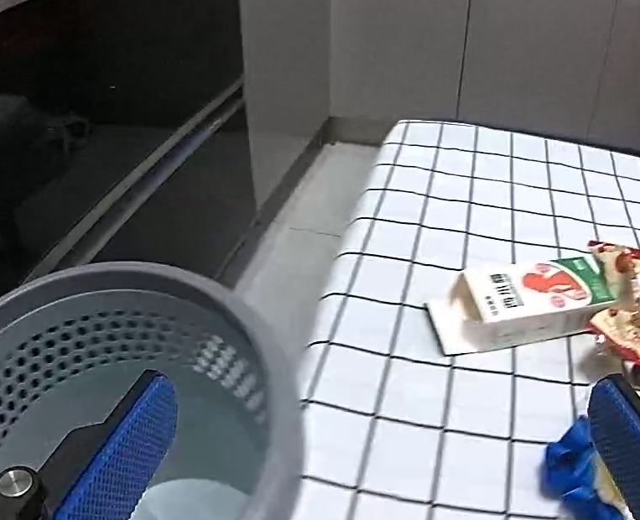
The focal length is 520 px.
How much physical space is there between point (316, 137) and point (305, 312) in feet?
1.845

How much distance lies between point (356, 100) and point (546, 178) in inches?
37.43

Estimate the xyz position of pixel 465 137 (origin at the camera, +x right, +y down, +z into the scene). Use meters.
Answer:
(0.158, -0.134, 0.533)

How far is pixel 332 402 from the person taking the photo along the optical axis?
0.949ft

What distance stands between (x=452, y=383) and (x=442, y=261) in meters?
0.116

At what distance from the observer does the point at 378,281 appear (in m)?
0.370

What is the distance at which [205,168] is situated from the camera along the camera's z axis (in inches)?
31.09

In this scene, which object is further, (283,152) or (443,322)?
(283,152)

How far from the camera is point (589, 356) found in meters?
0.305

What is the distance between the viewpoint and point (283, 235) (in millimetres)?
1125

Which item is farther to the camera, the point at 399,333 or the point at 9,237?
the point at 9,237

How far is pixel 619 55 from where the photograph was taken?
1029 millimetres

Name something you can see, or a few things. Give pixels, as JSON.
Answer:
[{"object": "grey perforated plastic basket", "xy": [250, 426]}]

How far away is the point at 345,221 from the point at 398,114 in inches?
15.03

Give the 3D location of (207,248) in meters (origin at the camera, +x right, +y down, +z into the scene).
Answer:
(-0.189, -0.018, 0.853)

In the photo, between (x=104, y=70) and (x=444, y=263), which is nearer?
(x=444, y=263)

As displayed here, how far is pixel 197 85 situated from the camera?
27.97 inches

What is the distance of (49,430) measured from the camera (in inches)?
14.73
